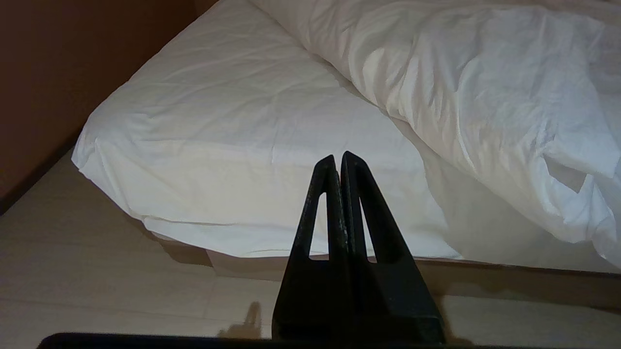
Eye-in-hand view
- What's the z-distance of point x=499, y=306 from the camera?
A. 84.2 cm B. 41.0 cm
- A
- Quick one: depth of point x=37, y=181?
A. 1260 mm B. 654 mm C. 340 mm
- A
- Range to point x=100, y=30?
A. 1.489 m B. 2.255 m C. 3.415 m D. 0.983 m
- A
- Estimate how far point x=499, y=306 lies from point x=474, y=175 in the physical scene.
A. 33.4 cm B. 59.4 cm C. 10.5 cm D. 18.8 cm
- B
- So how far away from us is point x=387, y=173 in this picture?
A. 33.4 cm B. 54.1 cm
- B
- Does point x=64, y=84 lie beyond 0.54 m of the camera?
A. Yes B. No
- A
